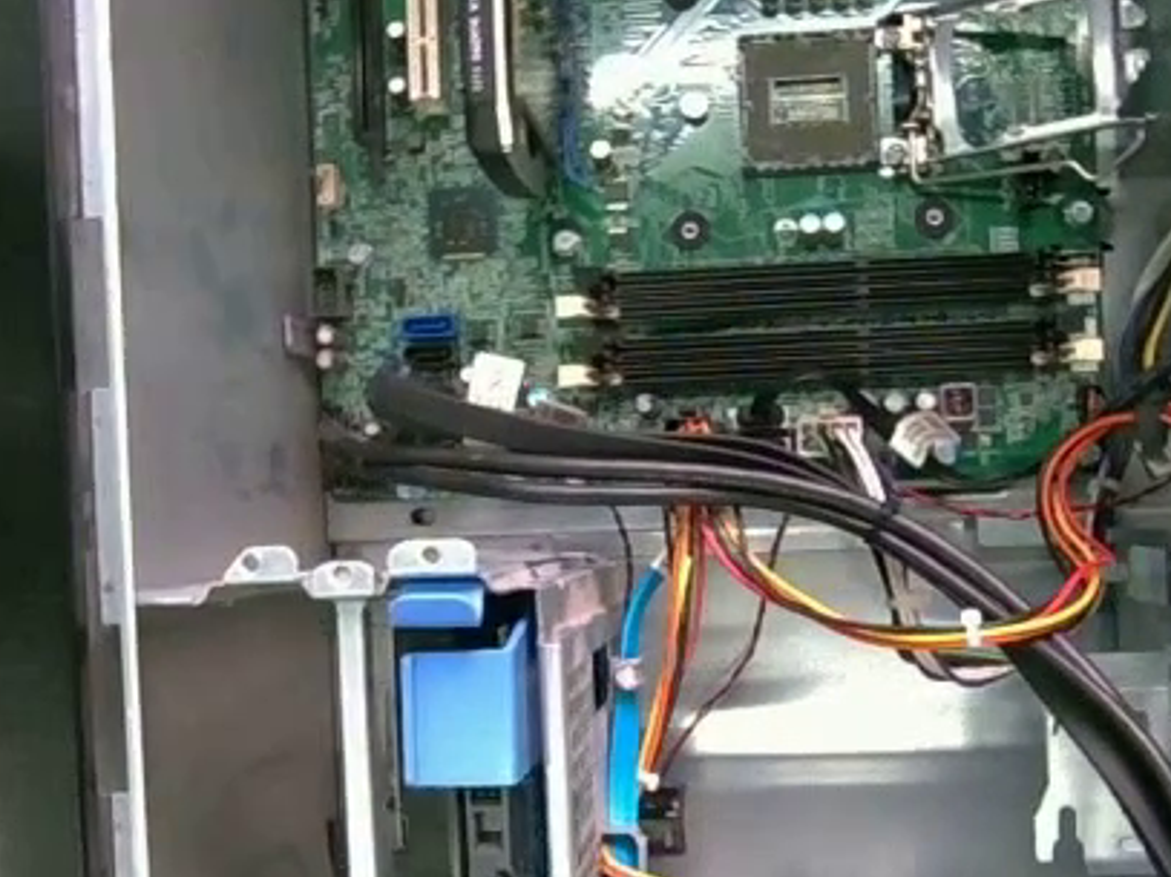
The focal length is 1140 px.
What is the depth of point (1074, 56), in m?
0.342
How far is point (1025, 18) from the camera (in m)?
0.342
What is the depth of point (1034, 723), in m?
0.364
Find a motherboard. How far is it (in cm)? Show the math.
Position in the image: (680, 104)
Opposite edges: (317, 156), (1091, 156)
Size in the image = 1091 - 317 = 774 px
Physical size: about 24.1 cm
Depth = focal length * physical size / size in the image = 1140 * 24.1 / 774 = 35.5 cm
